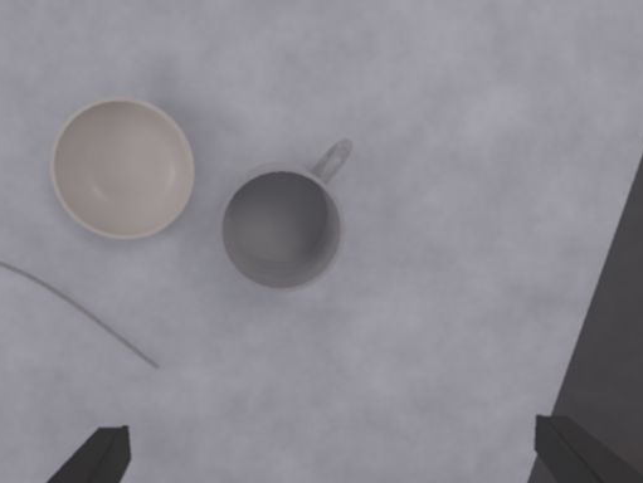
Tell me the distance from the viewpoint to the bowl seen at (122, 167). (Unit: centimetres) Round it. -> I'd say 42cm.
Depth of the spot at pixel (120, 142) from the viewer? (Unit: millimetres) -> 414mm, roughly.
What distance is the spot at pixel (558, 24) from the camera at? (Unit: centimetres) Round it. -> Looks like 44cm.
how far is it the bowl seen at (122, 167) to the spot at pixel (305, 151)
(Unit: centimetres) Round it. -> Just about 15cm.
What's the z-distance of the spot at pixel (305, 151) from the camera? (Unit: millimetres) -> It's roughly 434mm from the lens.
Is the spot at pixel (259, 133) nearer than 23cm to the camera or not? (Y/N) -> N.
